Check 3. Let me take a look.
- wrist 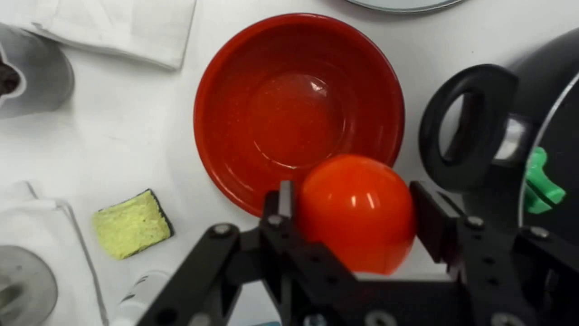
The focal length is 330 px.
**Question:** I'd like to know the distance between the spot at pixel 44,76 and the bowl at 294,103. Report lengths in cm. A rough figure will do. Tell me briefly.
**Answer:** My estimate is 21 centimetres.

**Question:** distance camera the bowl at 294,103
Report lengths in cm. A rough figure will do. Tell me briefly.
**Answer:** Close to 31 centimetres.

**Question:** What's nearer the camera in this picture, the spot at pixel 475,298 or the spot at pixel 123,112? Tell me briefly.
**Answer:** Looks like the spot at pixel 475,298.

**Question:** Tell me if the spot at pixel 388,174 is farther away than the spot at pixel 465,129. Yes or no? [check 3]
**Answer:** no

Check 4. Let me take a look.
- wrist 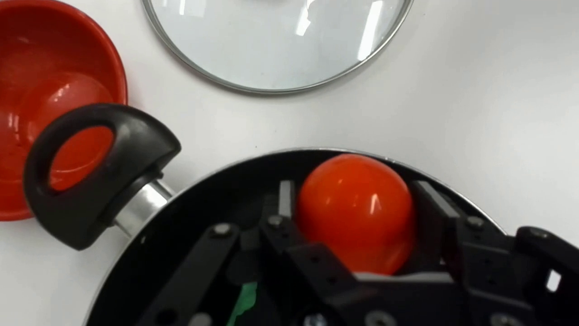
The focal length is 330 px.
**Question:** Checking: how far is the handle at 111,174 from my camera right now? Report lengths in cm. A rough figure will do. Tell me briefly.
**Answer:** Approximately 18 centimetres.

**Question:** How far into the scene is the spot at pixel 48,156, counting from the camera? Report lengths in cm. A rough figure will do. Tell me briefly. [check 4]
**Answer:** It's about 18 centimetres away.

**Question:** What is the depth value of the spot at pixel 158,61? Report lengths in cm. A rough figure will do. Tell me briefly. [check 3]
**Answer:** Maybe 28 centimetres.

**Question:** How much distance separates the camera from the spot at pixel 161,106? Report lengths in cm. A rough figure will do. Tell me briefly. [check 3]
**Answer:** It's about 31 centimetres away.

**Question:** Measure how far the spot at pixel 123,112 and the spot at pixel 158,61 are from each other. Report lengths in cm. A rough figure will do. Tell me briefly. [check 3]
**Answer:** About 7 centimetres, straight-line.

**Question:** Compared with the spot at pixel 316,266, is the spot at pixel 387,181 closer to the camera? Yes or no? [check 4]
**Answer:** no

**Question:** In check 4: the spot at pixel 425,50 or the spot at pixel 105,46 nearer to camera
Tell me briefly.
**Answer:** The spot at pixel 105,46 sits closer.

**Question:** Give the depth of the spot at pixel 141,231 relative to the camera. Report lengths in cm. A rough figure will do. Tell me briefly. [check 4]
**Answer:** 18 centimetres.

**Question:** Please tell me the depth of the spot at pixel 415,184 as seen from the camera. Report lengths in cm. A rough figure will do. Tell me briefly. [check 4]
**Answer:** The camera is 16 centimetres from the spot at pixel 415,184.

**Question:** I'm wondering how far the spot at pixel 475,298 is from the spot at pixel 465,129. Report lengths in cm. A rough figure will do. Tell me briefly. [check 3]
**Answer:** About 16 centimetres apart.

